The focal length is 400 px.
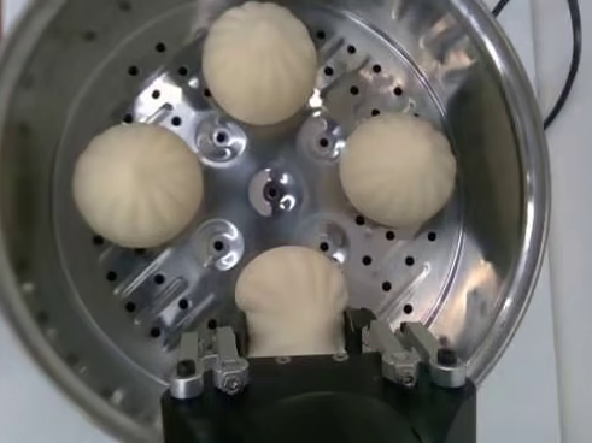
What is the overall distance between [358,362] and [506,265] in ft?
0.401

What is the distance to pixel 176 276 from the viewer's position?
0.813 feet

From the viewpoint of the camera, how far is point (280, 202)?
0.851 feet

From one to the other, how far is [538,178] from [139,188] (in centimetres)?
22.0

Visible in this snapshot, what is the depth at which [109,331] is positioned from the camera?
232 mm

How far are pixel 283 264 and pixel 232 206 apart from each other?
0.052 meters

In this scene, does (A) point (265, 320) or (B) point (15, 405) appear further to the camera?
(B) point (15, 405)

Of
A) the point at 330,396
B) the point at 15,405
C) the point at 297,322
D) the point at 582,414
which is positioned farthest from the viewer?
the point at 582,414

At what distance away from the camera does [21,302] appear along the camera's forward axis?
0.179 metres

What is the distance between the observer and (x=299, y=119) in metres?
0.266

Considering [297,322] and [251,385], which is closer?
[251,385]

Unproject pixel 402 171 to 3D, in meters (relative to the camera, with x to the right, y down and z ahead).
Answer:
(0.062, -0.029, 0.236)

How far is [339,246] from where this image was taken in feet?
0.865

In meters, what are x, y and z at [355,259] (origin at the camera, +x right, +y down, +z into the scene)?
(0.039, 0.025, 0.264)

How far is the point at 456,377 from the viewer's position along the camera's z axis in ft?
0.481

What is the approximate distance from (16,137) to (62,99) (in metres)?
0.044

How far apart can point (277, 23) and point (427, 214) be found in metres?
0.142

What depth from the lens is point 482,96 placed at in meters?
0.242

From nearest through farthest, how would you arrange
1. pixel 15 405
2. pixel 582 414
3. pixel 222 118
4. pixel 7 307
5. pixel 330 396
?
pixel 330 396 → pixel 7 307 → pixel 222 118 → pixel 15 405 → pixel 582 414

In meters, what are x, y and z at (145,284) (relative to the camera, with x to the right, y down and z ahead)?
(-0.095, 0.040, 0.245)

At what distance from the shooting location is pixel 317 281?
0.234 meters

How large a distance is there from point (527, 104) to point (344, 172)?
107 mm
